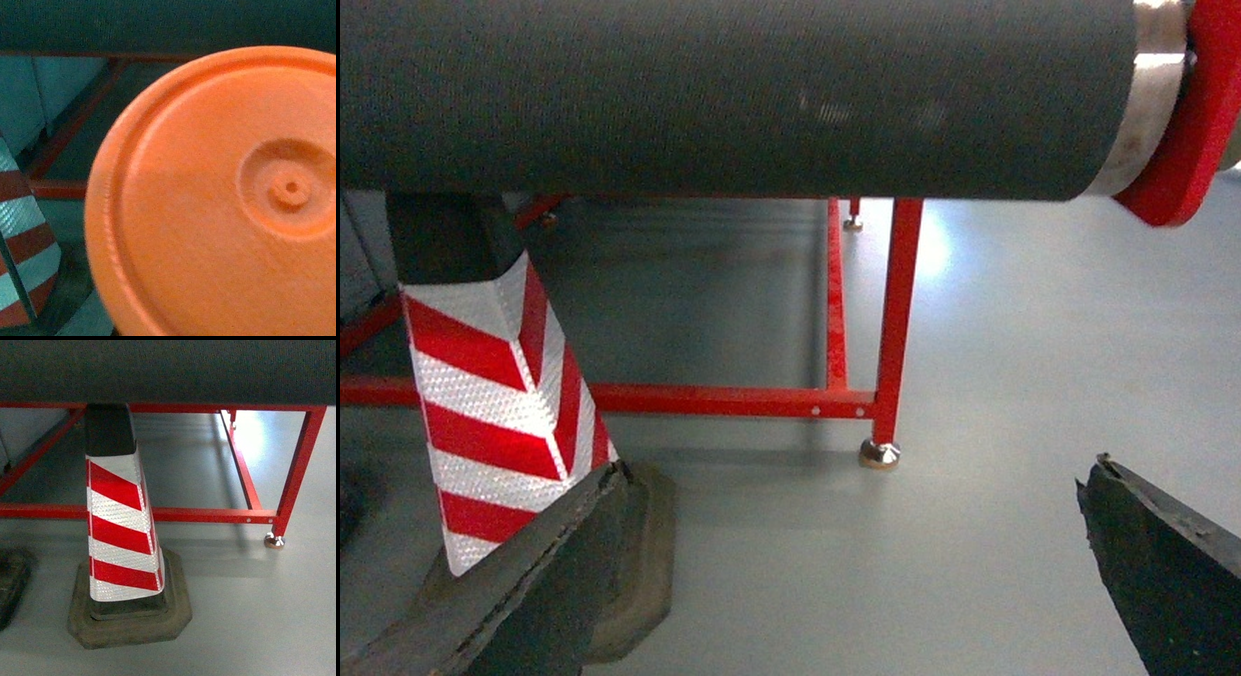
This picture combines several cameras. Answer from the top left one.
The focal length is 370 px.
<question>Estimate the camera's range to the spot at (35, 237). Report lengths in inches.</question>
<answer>31.8</answer>
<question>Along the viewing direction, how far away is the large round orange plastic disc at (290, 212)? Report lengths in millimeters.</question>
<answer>68</answer>
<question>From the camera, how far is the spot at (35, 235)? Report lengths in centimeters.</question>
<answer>80.5</answer>
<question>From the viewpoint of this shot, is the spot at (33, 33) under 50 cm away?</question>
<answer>yes</answer>
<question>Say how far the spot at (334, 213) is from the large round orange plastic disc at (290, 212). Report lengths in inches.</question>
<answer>0.3</answer>
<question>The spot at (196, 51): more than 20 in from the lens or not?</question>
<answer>no</answer>
